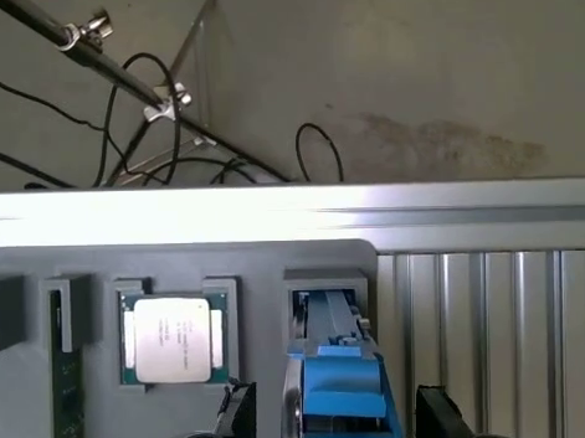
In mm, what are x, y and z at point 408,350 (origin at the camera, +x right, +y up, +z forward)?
(61, -70, 257)

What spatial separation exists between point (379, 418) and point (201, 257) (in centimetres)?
16.4

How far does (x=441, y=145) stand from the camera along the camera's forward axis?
1086 mm

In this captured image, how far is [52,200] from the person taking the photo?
26.0cm

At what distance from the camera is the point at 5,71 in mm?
1133

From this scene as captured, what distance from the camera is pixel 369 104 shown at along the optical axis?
109.4cm

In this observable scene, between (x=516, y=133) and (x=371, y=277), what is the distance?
0.974 meters

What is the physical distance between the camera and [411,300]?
0.257m

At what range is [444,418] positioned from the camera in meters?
0.111

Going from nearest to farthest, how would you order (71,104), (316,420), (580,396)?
(316,420) < (580,396) < (71,104)

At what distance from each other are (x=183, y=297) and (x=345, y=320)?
11.0cm

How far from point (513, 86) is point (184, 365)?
1.076 meters

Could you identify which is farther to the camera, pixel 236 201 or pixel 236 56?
pixel 236 56

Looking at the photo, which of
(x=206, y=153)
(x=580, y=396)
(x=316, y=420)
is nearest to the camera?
(x=316, y=420)

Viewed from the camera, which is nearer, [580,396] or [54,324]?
[54,324]

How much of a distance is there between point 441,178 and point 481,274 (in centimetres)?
86.8

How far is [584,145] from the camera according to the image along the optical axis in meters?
1.076

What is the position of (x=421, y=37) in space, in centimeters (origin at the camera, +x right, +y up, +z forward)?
(29.2, 41.0, 109.7)

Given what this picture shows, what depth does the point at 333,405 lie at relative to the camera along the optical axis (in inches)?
3.69

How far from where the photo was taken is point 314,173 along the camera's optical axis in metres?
1.093

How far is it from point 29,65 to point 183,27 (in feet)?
1.220

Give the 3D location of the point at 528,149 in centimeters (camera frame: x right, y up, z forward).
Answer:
(52.6, 15.5, 108.0)

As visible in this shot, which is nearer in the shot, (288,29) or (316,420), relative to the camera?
(316,420)
